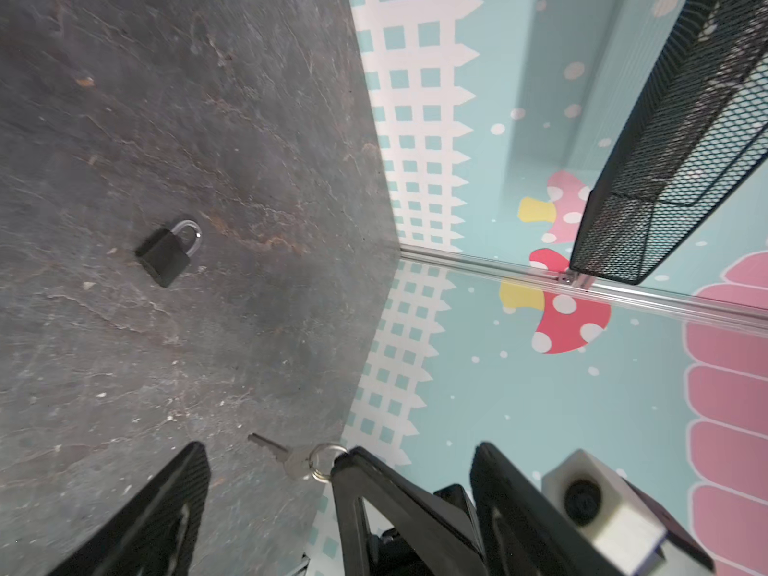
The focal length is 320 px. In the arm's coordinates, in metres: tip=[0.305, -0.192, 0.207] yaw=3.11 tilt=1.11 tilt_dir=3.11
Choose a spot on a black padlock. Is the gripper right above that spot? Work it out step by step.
Black padlock: pixel (164, 257)
Spot straight below the gripper: (1, 302)
Error right in the image ~ 0.087 m
Error up in the image ~ -0.007 m (measured in the arm's xy plane; from this camera angle, the point appears above the landing spot)
Image right, in the arm's axes = (cos(yaw), sin(yaw)) = (cos(3.11), sin(3.11)) = (-1.000, 0.032)
Image up, in the arm's axes = (-sin(yaw), cos(yaw)) = (-0.032, -1.000)
Move = error right * image right + error up * image up = 0.087 * (-1.000, 0.032) + (-0.007) * (-0.032, -1.000) = (-0.087, 0.010) m
Goal = tip + move = (0.305, -0.192) + (-0.087, 0.010) = (0.218, -0.182) m
Length of the move = sqrt((-0.087)**2 + 0.010**2) = 0.088 m
Lined up (within 0.02 m)? 0.088 >= 0.02, so no
